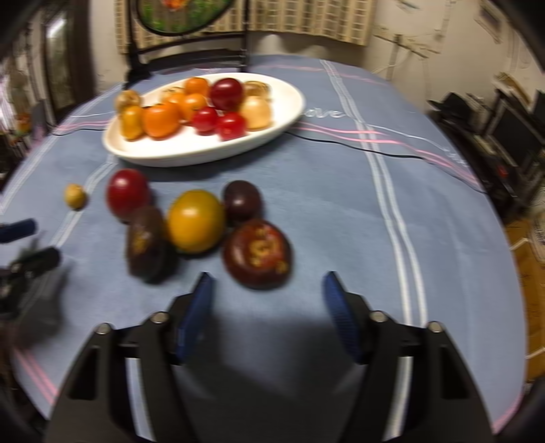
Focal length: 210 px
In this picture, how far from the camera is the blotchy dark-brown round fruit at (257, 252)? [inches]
4.5 in
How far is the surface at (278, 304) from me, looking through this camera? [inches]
4.6 in
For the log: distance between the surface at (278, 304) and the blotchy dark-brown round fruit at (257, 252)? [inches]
1.3 in
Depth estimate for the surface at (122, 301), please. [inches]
4.2 in
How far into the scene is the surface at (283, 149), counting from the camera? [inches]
7.8 in
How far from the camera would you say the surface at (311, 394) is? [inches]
3.2 in
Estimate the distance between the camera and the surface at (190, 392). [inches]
3.1 in
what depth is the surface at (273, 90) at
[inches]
10.3 in
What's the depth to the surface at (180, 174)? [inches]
6.9 in
